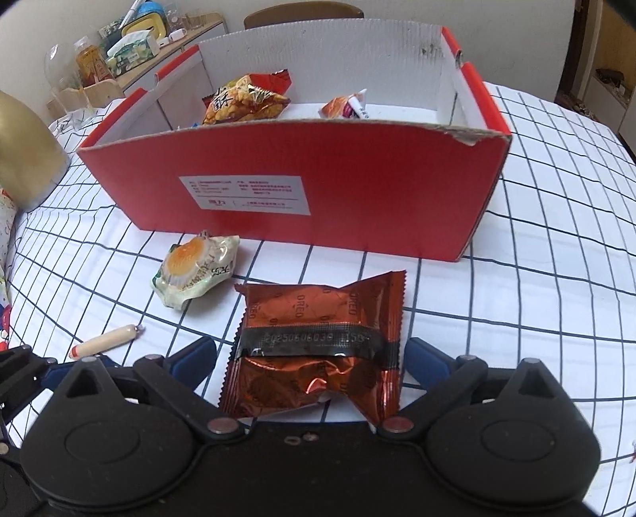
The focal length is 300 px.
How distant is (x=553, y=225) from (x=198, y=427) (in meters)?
0.274

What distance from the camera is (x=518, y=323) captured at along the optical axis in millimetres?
157

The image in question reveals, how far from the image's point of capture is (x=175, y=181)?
167mm

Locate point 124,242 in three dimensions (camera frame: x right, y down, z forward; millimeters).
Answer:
(-181, -27, 243)

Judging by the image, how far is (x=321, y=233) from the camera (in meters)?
0.191

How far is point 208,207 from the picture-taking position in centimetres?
18.9

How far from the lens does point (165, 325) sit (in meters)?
0.194

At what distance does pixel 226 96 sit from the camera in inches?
9.08

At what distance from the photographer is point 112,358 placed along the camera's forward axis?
185mm

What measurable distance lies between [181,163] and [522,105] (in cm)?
42.0

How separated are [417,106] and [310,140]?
0.765 ft

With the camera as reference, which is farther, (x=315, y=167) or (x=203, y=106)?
(x=203, y=106)

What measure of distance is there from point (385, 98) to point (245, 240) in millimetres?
222

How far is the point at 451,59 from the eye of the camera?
0.544ft

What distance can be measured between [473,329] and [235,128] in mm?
173

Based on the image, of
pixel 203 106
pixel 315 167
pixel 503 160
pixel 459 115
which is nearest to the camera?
pixel 503 160

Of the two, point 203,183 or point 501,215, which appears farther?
point 501,215

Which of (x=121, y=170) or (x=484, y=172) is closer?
(x=484, y=172)

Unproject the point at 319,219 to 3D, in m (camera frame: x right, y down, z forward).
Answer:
(0.004, -0.031, 0.178)

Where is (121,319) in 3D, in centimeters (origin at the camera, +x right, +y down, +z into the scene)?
(-15.4, 3.9, 20.2)

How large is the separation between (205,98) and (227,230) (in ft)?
0.640

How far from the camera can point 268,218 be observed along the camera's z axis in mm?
188

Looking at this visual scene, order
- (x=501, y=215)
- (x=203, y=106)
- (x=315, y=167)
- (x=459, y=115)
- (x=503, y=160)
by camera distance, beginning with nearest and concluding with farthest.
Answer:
(x=503, y=160) → (x=315, y=167) → (x=459, y=115) → (x=501, y=215) → (x=203, y=106)
